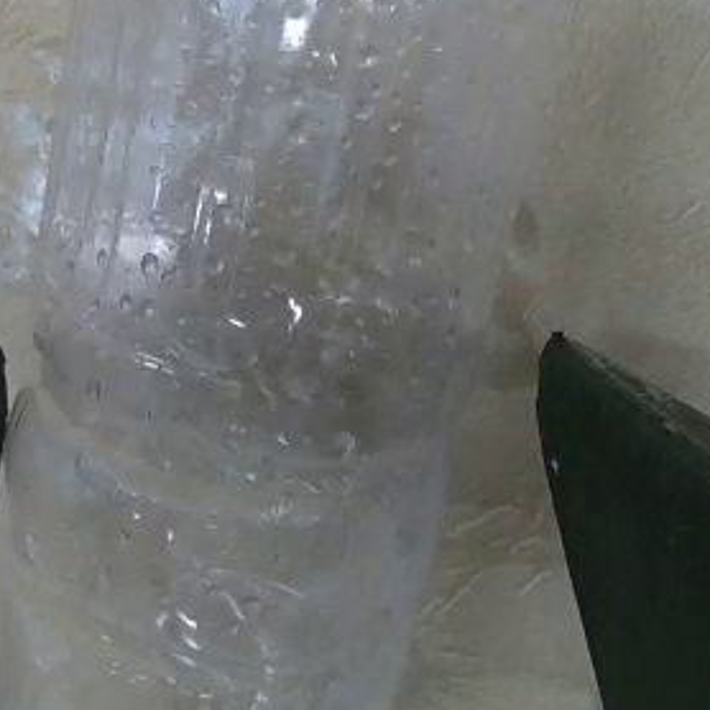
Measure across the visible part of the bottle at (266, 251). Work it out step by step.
Physical span ≈ 7.4 cm
Endpoints: (44, 221), (494, 283)
Span in the image = √((494 - 44)² + (283 - 221)²) = 454 px
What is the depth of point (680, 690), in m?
0.097
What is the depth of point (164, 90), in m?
0.147
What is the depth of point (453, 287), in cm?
15.8
